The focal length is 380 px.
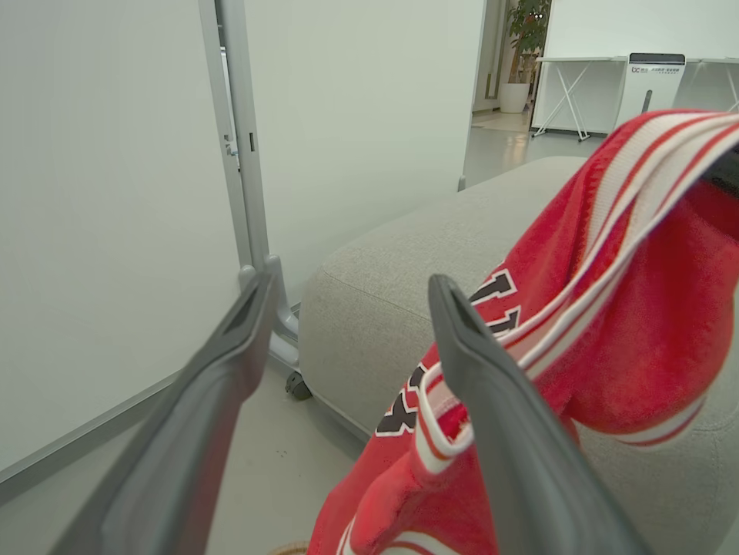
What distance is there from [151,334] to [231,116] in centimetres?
41.9

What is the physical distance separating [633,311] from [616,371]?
2.3 cm

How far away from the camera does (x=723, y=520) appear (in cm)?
33.9

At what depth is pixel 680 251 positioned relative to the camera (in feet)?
0.422

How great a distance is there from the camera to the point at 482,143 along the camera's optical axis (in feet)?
11.373

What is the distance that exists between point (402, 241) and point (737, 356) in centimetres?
40.2

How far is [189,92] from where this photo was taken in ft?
1.908

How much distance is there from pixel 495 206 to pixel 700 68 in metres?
3.374

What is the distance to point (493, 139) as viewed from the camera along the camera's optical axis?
3.642m

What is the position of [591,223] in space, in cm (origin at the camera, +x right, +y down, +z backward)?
(7.4, -1.8, -13.0)

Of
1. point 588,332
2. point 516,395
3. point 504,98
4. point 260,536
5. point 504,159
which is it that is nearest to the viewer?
point 516,395

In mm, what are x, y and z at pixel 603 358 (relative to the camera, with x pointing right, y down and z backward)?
(83, 29, -140)

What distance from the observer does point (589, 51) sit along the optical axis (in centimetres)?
323.0

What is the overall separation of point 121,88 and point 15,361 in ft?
1.380

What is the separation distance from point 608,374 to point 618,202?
0.061 meters

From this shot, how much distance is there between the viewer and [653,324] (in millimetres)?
136

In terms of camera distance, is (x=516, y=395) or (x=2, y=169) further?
(x=2, y=169)

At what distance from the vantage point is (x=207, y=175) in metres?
0.648

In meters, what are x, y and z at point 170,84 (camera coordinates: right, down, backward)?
(-0.308, -0.301, -0.553)

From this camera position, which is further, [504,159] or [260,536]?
[504,159]

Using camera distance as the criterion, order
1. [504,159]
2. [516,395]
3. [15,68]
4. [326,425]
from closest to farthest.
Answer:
[516,395] → [15,68] → [326,425] → [504,159]

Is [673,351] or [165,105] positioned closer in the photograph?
[673,351]

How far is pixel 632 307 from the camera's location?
5.35 inches
